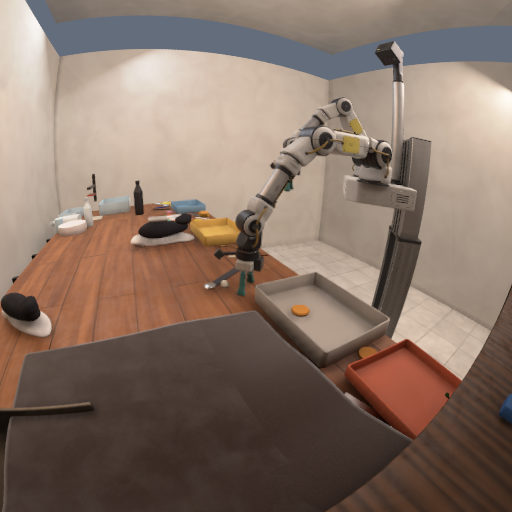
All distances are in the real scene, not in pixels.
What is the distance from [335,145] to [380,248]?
246.5 cm

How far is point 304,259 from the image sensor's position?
3051mm

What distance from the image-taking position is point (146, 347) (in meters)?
0.418

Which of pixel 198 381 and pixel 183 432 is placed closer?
pixel 183 432

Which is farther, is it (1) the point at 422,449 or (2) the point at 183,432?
(2) the point at 183,432

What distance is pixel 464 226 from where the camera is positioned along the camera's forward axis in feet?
5.803

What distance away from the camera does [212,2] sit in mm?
1647

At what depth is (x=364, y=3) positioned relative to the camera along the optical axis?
1415 millimetres

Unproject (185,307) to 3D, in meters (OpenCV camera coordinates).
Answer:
(-0.190, 0.139, 0.648)

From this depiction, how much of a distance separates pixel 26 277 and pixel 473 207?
3.097 meters

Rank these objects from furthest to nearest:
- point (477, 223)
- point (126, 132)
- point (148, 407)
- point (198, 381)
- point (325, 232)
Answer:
1. point (325, 232)
2. point (126, 132)
3. point (477, 223)
4. point (198, 381)
5. point (148, 407)

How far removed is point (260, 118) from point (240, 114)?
10.37 inches

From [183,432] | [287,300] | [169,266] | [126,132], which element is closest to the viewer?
[183,432]

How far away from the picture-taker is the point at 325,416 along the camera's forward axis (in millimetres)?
309

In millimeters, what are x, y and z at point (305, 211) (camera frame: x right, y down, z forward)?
(705, -633, 3492)

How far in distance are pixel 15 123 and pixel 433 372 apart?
233.0 cm

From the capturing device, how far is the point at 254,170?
9.585ft

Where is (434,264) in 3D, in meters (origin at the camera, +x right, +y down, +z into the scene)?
(1.830, 0.087, 2.126)

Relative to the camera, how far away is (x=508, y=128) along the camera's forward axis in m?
1.136

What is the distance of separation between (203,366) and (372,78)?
334.3cm

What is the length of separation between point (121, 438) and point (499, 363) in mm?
640

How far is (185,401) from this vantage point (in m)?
0.322

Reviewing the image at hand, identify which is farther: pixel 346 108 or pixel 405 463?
pixel 346 108
